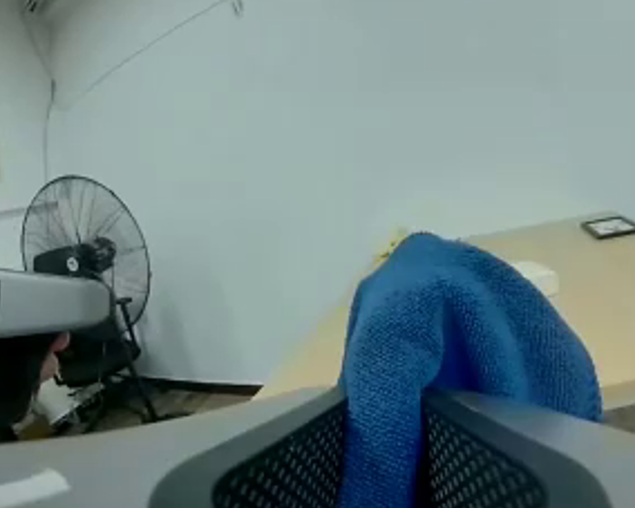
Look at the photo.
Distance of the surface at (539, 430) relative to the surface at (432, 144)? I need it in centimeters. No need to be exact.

135

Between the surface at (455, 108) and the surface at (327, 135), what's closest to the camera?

surface at (455, 108)

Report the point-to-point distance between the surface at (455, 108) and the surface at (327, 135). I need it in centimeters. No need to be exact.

56

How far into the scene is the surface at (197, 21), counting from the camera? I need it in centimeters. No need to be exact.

158

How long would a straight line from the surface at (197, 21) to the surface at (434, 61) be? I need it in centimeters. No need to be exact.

129

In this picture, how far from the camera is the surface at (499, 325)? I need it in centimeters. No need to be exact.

9

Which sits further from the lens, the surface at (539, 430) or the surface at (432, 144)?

surface at (432, 144)

